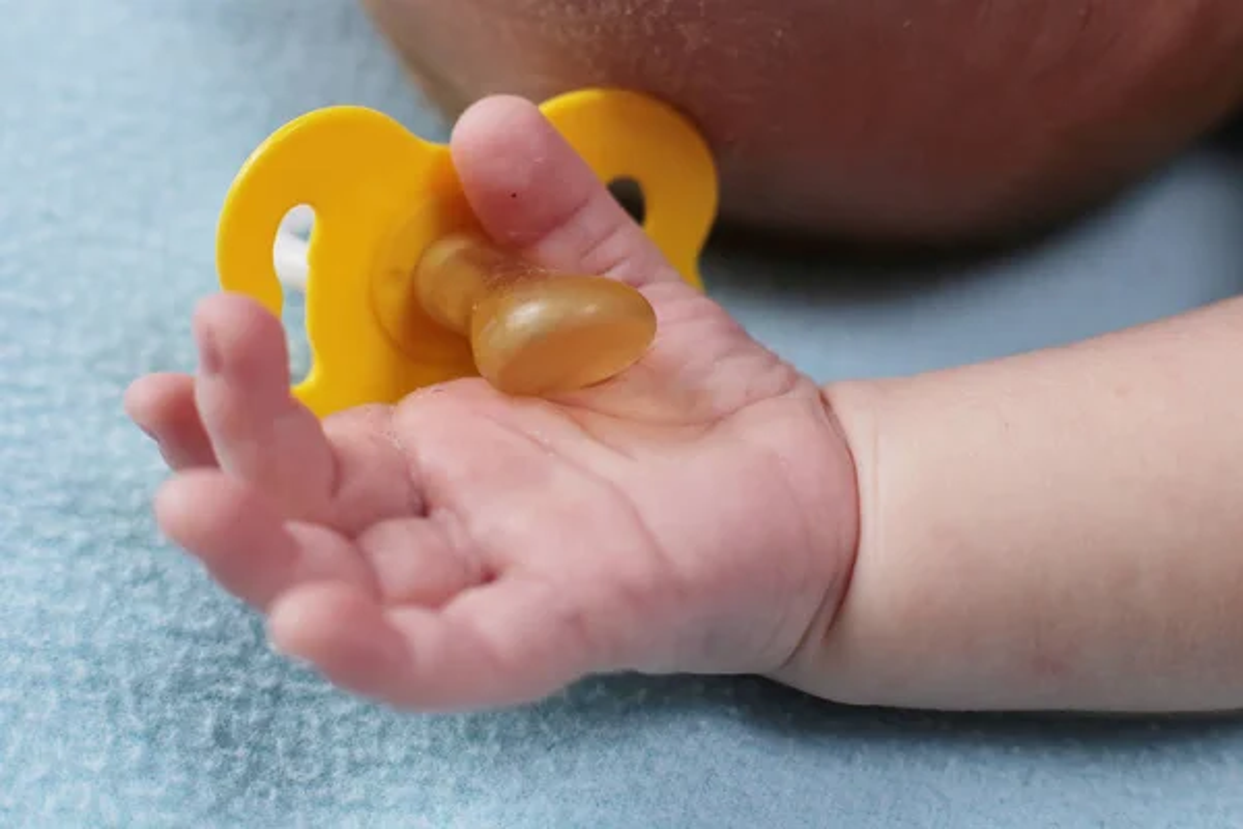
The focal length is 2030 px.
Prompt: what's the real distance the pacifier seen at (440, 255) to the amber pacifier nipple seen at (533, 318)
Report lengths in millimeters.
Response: 17 mm.

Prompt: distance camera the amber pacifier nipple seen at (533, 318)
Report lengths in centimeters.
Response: 15.8 cm.

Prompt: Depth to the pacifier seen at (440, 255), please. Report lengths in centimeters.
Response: 17.2 cm.

